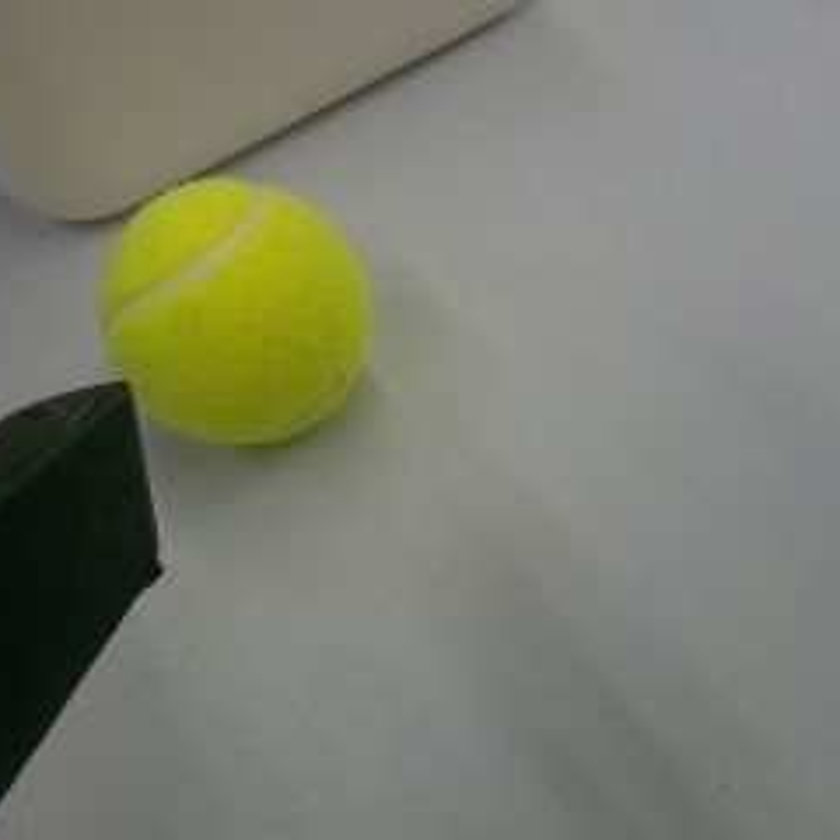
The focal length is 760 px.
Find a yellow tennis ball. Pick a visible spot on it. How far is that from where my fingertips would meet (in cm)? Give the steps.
Where the fingertips would meet: pixel (530, 478), depth ≈ 11.2 cm
Yellow tennis ball: pixel (232, 295), depth ≈ 16.7 cm
Ahead = object depth - fingertip depth = 16.7 - 11.2 = 5.5 cm
Right of the fingertips ≈ -6.1 cm
Down from the fingertips ≈ -3.6 cm
Straight-line distance = sqrt(ahead^2 + right^2 + down^2) = sqrt(5.5^2 + (-6.1)^2 + (-3.6)^2) = 9.0 cm
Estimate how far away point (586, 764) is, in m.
0.160
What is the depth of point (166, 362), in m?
0.170
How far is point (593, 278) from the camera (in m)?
0.240
